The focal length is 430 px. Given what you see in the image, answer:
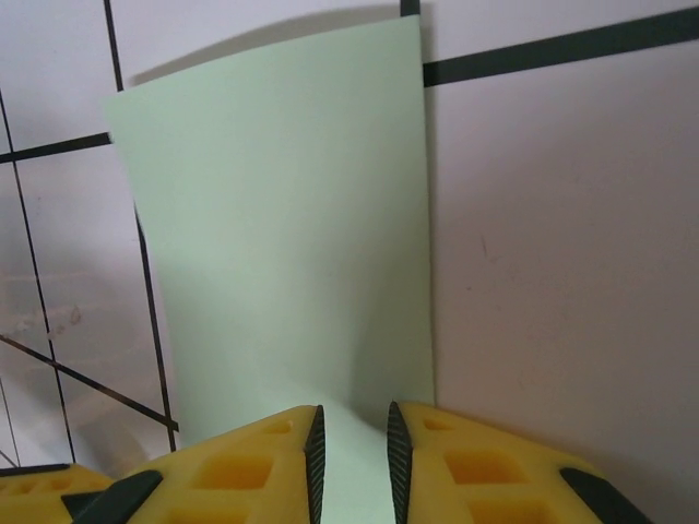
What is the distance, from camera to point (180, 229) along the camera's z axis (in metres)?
0.13

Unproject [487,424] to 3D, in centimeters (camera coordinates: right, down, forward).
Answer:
(2.7, 3.0, 8.2)

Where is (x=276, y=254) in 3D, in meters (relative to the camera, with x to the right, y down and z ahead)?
(-0.018, -0.003, 0.106)

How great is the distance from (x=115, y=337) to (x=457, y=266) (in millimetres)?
144

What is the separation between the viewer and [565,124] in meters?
0.07

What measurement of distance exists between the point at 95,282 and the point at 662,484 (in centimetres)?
18.2

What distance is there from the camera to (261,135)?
4.00 inches

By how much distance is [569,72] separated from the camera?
63mm

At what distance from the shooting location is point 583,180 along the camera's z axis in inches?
2.56

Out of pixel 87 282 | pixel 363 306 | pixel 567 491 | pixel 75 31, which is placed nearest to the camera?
pixel 567 491

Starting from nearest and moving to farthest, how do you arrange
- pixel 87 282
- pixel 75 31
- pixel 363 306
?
pixel 363 306 → pixel 75 31 → pixel 87 282

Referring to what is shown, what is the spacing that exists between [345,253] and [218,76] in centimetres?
5.5

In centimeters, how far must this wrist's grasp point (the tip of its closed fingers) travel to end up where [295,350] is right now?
2.6

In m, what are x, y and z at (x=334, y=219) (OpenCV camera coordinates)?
(-0.003, -0.010, 0.094)

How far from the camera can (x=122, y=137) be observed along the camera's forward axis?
0.14 meters

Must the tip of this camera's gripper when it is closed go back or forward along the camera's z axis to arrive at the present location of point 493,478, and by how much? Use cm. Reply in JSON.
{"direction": "back", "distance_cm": 2.1}

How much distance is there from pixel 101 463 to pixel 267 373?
0.14 meters

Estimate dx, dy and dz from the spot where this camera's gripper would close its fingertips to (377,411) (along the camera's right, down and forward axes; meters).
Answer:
(0.004, -0.002, 0.004)

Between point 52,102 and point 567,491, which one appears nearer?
point 567,491

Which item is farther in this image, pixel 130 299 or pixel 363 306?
pixel 130 299

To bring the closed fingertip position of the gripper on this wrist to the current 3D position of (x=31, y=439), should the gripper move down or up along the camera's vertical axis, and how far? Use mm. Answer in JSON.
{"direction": "down", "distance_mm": 71}

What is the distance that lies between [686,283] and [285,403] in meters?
0.09

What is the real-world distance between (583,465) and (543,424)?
1.1 centimetres

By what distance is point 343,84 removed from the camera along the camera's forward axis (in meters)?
0.09

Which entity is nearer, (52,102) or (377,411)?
(377,411)

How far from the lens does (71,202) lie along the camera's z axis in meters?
0.17

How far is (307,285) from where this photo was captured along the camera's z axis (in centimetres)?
10.2
